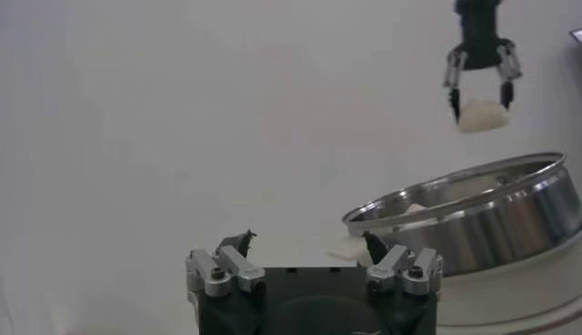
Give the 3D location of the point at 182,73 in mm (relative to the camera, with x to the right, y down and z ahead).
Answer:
(-259, -224, 700)

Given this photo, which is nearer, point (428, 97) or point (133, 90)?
point (133, 90)

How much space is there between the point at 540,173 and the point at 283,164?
511mm

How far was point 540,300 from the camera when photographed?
11.19 inches

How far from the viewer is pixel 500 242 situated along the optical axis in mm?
284

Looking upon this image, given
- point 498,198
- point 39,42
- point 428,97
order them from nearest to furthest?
point 498,198 < point 39,42 < point 428,97

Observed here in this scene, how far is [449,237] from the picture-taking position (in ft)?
0.98

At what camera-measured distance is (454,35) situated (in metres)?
0.83

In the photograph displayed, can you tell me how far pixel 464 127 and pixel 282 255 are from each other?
0.47 meters

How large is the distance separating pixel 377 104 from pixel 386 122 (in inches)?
2.08

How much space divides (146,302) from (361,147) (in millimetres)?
619

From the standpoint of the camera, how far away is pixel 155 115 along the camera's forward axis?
2.251 feet

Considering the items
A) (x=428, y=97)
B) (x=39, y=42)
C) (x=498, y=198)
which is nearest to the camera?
(x=498, y=198)

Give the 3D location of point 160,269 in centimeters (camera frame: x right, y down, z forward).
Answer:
(-29.8, 22.8, 67.1)

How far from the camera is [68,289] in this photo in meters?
0.64

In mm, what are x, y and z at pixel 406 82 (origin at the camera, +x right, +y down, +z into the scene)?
(303, -230, 796)

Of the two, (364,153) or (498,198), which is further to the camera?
(364,153)

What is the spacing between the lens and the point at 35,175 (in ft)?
2.10

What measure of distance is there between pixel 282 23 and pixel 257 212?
0.47 meters

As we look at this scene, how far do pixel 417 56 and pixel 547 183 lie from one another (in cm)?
61.3

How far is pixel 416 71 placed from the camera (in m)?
0.80

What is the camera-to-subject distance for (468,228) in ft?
0.96

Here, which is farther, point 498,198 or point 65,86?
point 65,86
